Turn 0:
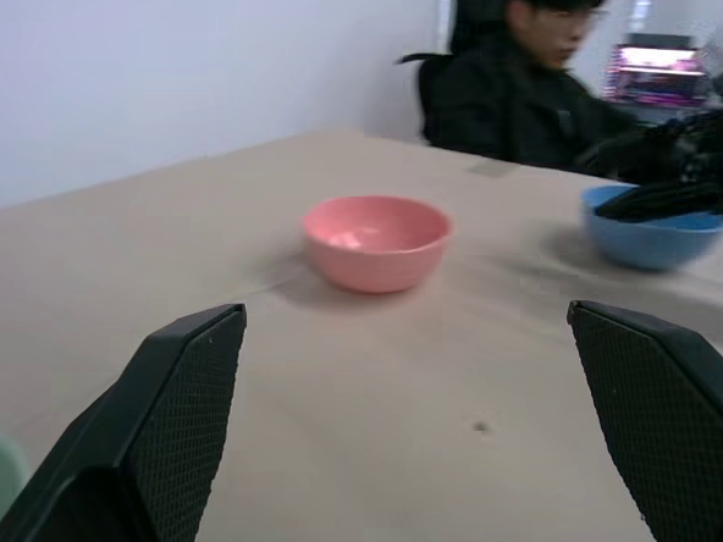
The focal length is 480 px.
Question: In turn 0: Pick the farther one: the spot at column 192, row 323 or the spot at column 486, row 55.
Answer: the spot at column 486, row 55

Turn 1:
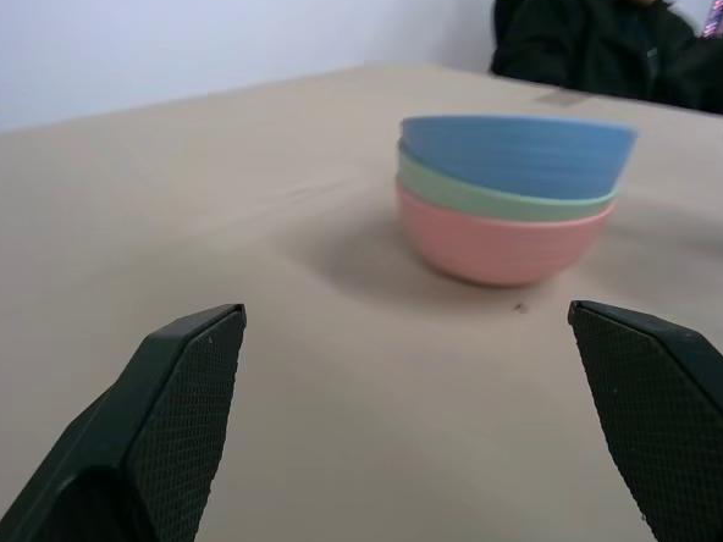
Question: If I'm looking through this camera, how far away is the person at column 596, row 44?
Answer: 35.5 inches

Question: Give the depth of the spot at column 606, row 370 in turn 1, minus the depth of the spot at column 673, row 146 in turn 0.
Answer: -11.2 inches

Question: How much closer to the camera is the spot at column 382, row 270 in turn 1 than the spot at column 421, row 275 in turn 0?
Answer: 3.6 inches

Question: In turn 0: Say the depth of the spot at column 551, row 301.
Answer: 15.5 inches

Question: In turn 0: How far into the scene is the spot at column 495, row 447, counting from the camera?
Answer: 10.2 inches

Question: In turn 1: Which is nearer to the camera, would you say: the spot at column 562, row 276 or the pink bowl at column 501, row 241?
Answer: the pink bowl at column 501, row 241

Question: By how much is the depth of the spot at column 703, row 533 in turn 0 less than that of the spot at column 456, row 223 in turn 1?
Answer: 7.8 inches

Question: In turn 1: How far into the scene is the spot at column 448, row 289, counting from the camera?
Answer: 11.4 inches

